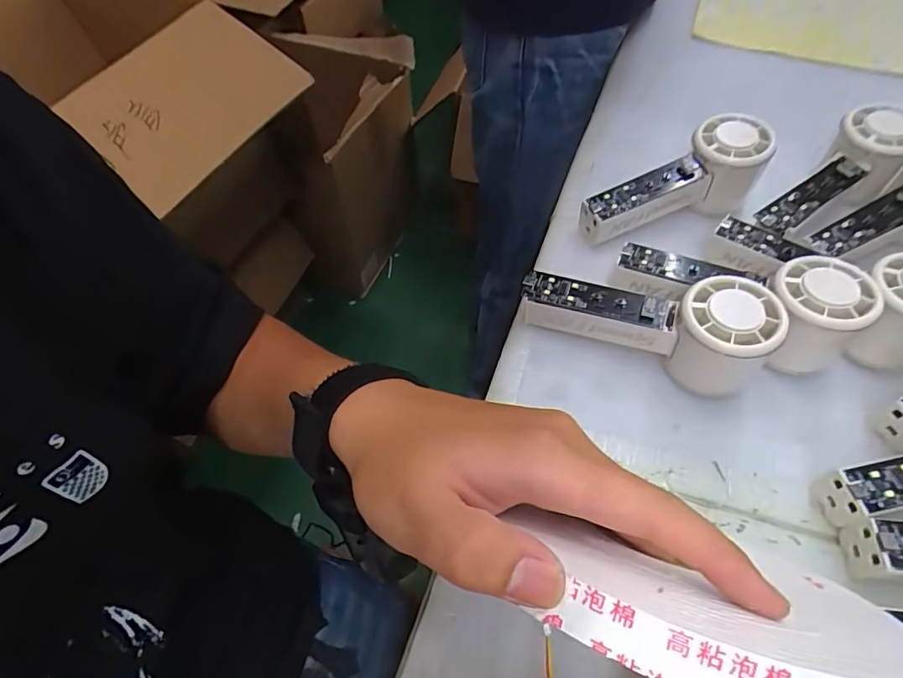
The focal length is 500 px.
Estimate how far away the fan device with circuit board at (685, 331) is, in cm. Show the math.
Edge pixels: (525, 322), (788, 329)
Physical span ≈ 17.2 cm
Apparent span = √((788 − 525)² + (329 − 322)²) = 263 px
Depth = focal length × physical span / apparent span = 500 × 17.2 / 263 = 32.7 cm
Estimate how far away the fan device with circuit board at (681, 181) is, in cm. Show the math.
Edge pixels: (593, 246), (772, 128)
Physical span ≈ 16.9 cm
Apparent span = √((772 − 593)² + (246 − 128)²) = 214 px
Depth = focal length × physical span / apparent span = 500 × 16.9 / 214 = 39.5 cm
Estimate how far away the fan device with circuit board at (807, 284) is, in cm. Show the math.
Edge pixels: (620, 279), (882, 296)
Physical span ≈ 17.5 cm
Apparent span = √((882 − 620)² + (296 − 279)²) = 263 px
Depth = focal length × physical span / apparent span = 500 × 17.5 / 263 = 33.3 cm
